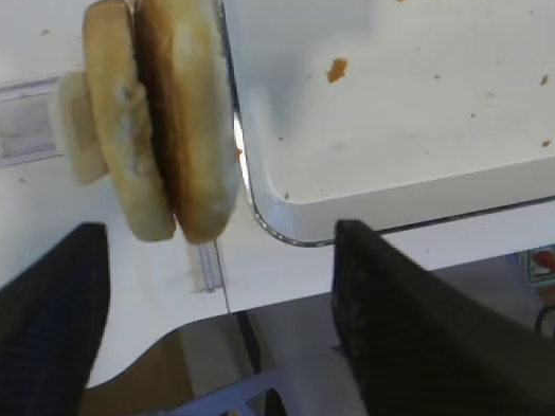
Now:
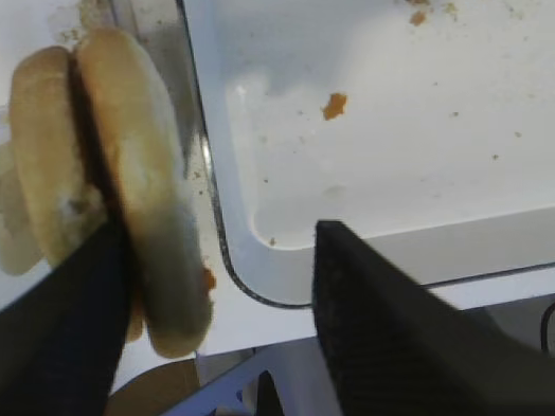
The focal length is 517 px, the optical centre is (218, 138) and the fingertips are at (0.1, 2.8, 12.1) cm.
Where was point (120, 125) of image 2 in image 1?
[175, 15]
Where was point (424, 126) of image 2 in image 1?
[411, 88]
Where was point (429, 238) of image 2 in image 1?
[423, 190]
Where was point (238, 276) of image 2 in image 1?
[260, 214]
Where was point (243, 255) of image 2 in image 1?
[263, 204]
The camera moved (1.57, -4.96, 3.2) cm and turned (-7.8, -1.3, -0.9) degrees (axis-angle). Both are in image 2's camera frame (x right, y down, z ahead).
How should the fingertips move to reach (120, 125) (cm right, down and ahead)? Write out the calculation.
In image 1: (175, 15)
Lens distortion: small
Without the rotation = (175, 15) rotated by (7.8, 1.3, 0.9) degrees = (188, -63)
Disparity in y = -63 − 125 = -188 px
Pixels from centre = -63 − 138 = -201 px
Depth = (focal length × move down − pixels from centre × move ahead) / disparity = (517 × (-4.96) − (-201) × 3.2) / (-188) = (-2564.32 − (-643.2)) / (-188) = -1921.12 / (-188) = 10.2 cm
Right of the camera = (x − centre x) × depth / focal length = (120 − 218) × 10.2 / 517 = -1.9 cm
Down from the camera = (y − centre y) × depth / focal length = (125 − 138) × 10.2 / 517 = -0.3 cm
From the fingertips = (right, down, depth) − fingertips = (-1.9, -0.3, 10.2) − (0.1, 2.8, 12.1) = (-2.0, -3.1, -1.9) cm
If I closed now, would that point be between the fingertips? no
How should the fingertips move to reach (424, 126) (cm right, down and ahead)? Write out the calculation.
In image 1: (411, 88)
Lens distortion: small
Without the rotation = (411, 88) rotated by (7.8, 1.3, 0.9) degrees = (430, 18)
Disparity in y = 18 − 126 = -108 px
Pixels from centre = 18 − 138 = -120 px
Depth = (focal length × move down − pixels from centre × move ahead) / disparity = (517 × (-4.96) − (-120) × 3.2) / (-108) = (-2564.32 − (-384)) / (-108) = -2180.32 / (-108) = 20.2 cm
Right of the camera = (x − centre x) × depth / focal length = (424 − 218) × 20.2 / 517 = 8.0 cm
Down from the camera = (y − centre y) × depth / focal length = (126 − 138) × 20.2 / 517 = -0.5 cm
From the fingertips = (right, down, depth) − fingertips = (8.0, -0.5, 20.2) − (0.1, 2.8, 12.1) = (7.9, -3.3, 8.1) cm
If I closed now, would that point be between the fingertips? no
